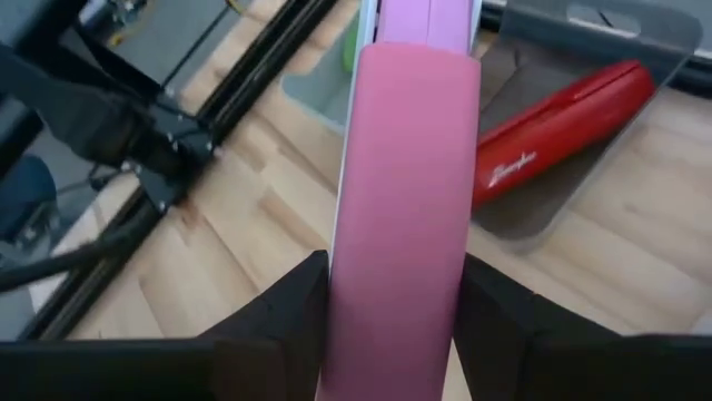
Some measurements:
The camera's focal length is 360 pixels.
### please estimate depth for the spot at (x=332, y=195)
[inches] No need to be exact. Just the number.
16

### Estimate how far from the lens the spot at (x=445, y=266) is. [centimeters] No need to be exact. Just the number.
8

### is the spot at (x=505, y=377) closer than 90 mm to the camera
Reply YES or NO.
YES

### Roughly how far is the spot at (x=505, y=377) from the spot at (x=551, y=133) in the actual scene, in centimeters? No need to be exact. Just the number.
25

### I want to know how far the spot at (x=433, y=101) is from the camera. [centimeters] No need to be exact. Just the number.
9

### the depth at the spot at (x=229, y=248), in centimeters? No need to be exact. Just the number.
45

